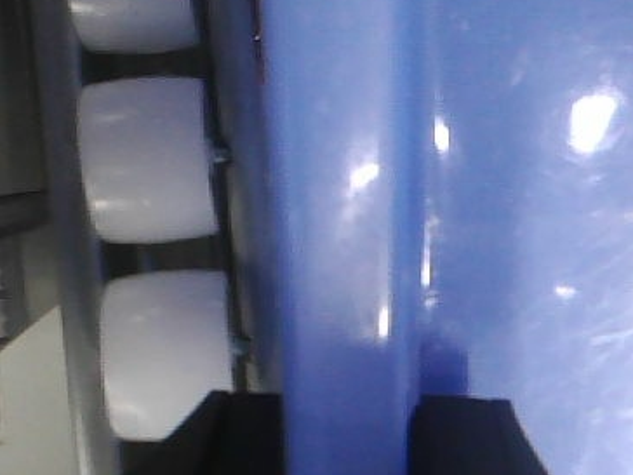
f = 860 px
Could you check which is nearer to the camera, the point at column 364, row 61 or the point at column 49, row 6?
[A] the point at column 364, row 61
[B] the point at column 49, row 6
[A]
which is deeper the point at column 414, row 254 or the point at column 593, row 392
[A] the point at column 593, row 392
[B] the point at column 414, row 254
[A]
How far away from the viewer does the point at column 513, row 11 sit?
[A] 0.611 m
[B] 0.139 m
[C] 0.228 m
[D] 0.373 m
[B]
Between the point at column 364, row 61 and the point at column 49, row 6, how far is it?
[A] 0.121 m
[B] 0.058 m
[A]
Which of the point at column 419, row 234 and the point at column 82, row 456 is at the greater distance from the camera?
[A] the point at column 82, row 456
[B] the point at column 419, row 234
[A]
